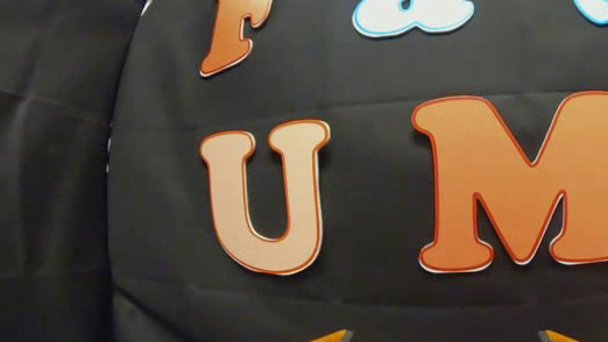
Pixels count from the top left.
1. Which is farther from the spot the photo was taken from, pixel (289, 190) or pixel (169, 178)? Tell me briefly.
Looks like pixel (169, 178).
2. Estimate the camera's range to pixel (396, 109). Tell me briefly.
The depth is 64 centimeters.
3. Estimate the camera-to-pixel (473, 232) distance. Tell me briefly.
56 centimeters, roughly.
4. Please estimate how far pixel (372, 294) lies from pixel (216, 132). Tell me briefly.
I'd say 52 centimeters.
